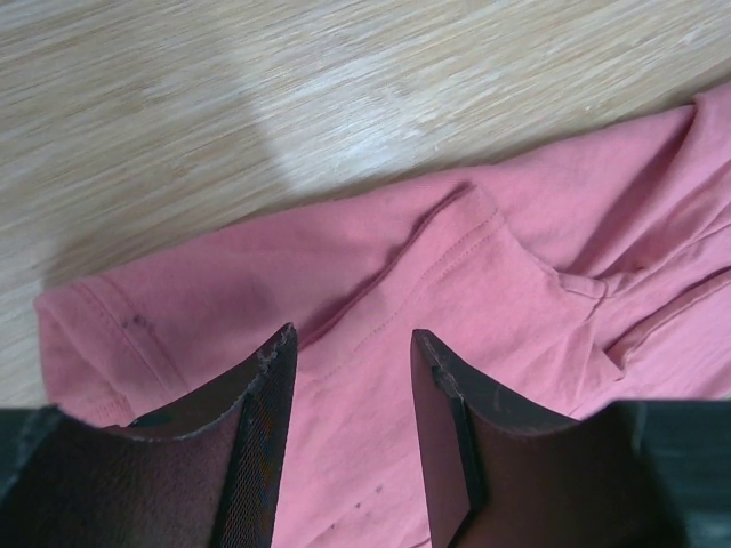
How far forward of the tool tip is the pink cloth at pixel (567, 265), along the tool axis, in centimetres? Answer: Approx. 5.9 cm.
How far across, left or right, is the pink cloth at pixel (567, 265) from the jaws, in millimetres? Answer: Right 100 mm.
